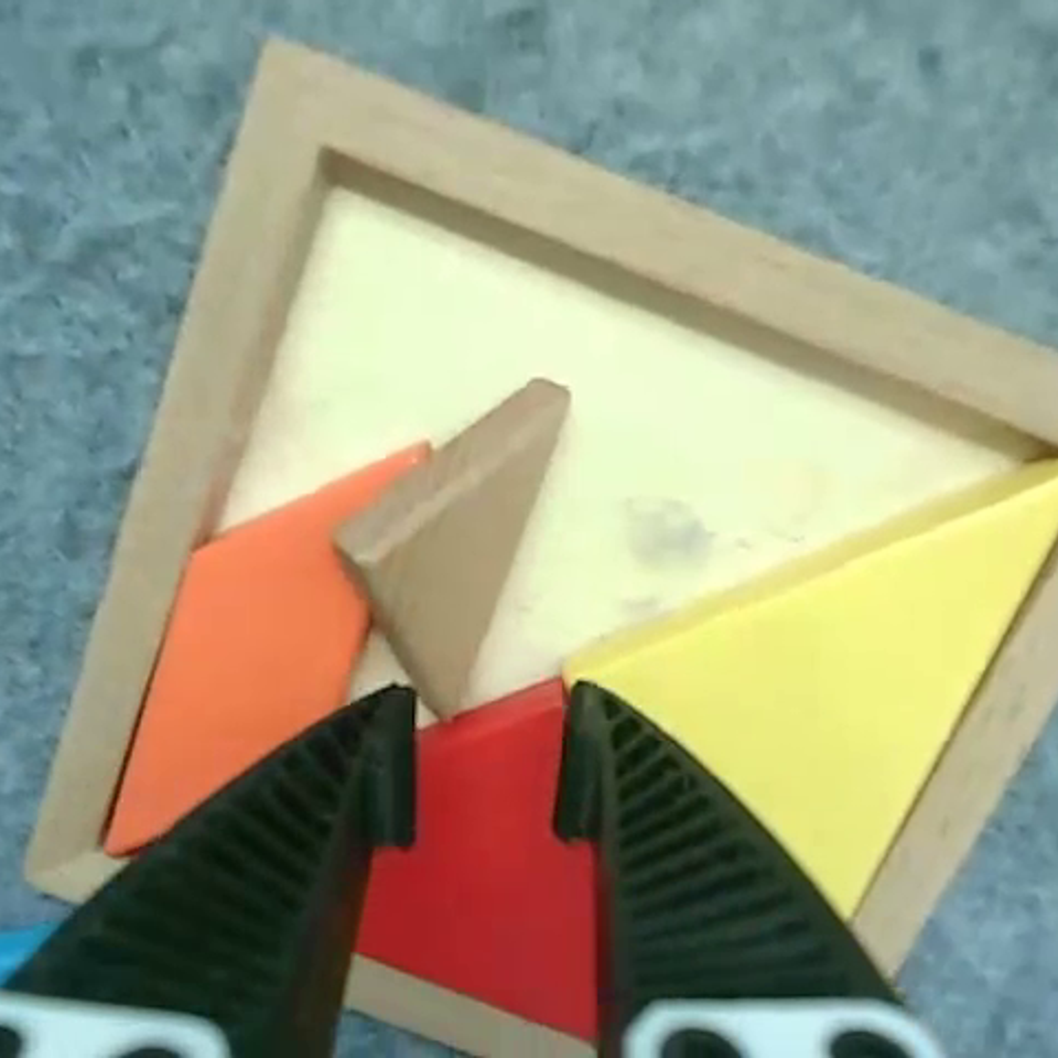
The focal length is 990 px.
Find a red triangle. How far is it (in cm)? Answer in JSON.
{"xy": [490, 862], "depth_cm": 13.7}
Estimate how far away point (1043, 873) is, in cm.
14.1
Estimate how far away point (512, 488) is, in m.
0.12
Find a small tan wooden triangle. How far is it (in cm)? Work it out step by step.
Position in the image: (457, 541)
Edge pixels: (370, 504), (515, 556)
Apparent span = sqrt((515 - 370)**2 + (556 - 504)**2) = 154 px
True span ~ 2.0 cm
Distance from the camera = focal length * true span / apparent span = 990 * 2.0 / 154 = 12.9 cm
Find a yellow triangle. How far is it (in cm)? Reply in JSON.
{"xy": [854, 686], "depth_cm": 12.7}
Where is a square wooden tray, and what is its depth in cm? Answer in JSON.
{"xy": [677, 274], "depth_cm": 11.7}
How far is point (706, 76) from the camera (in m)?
0.12
